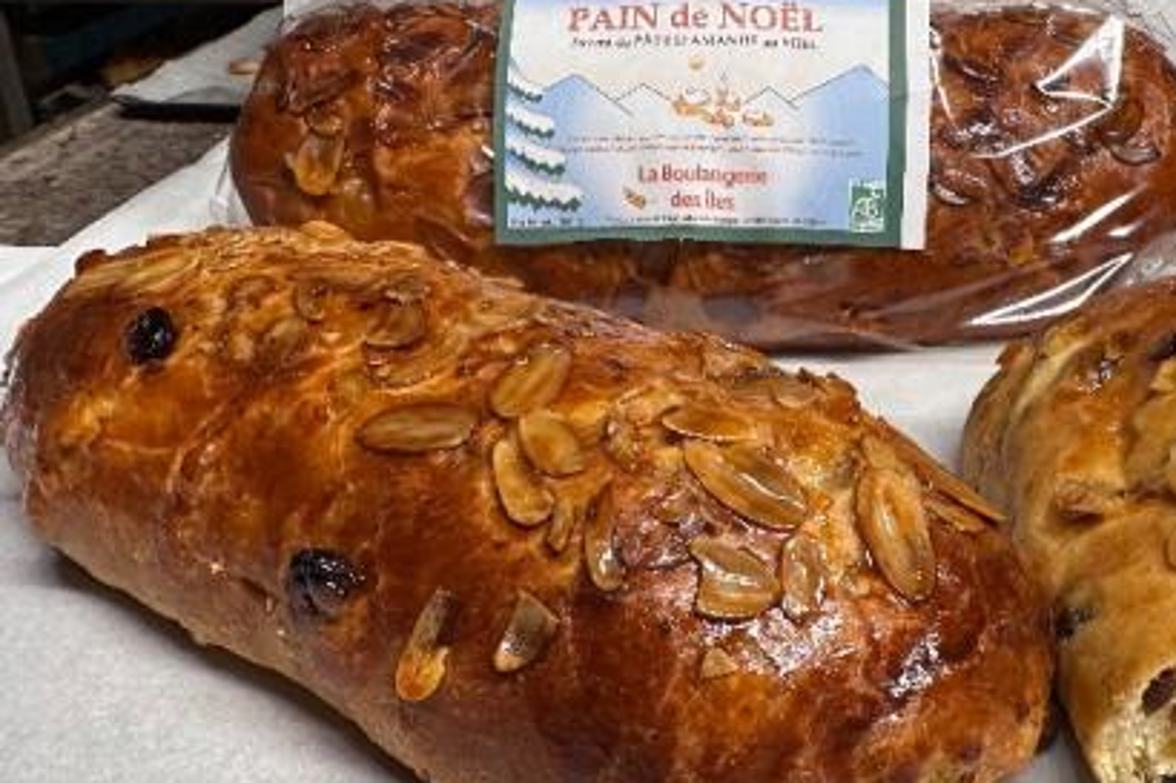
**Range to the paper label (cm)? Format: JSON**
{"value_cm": 49}

